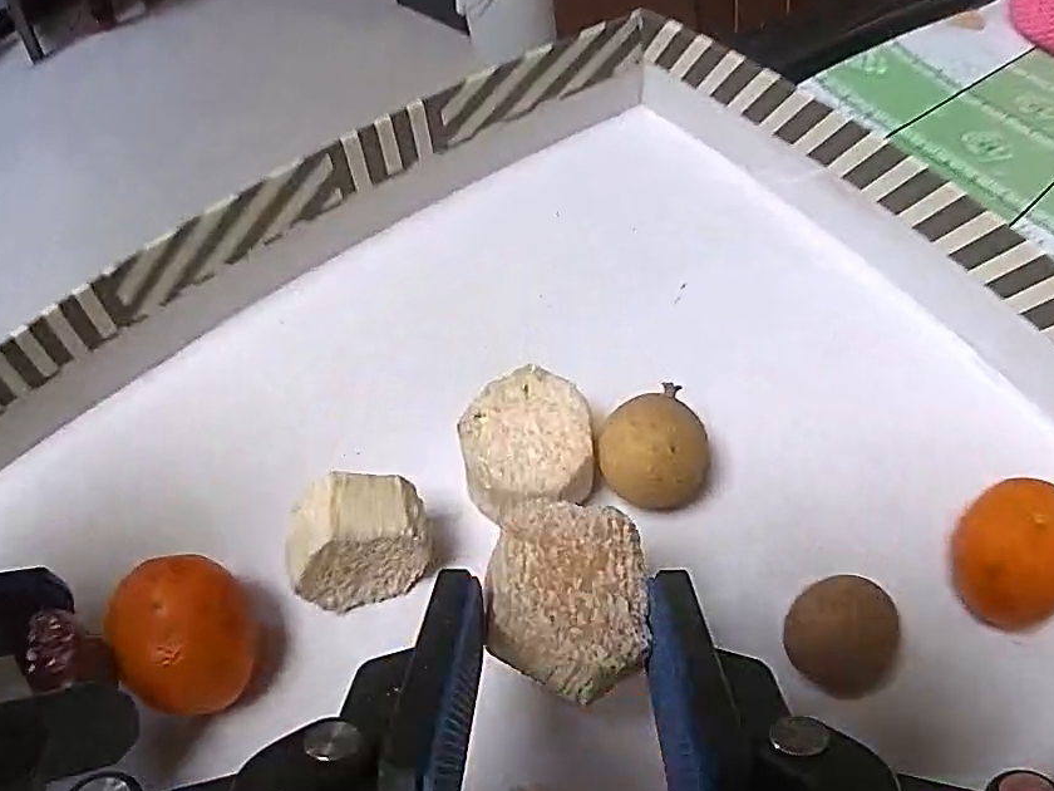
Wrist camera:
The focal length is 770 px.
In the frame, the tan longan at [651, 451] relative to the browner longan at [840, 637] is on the left.
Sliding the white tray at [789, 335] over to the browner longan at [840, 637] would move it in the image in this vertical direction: down.
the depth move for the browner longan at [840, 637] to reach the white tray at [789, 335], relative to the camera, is farther
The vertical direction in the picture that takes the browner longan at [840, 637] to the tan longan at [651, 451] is up.
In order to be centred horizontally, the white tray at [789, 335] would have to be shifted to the left.
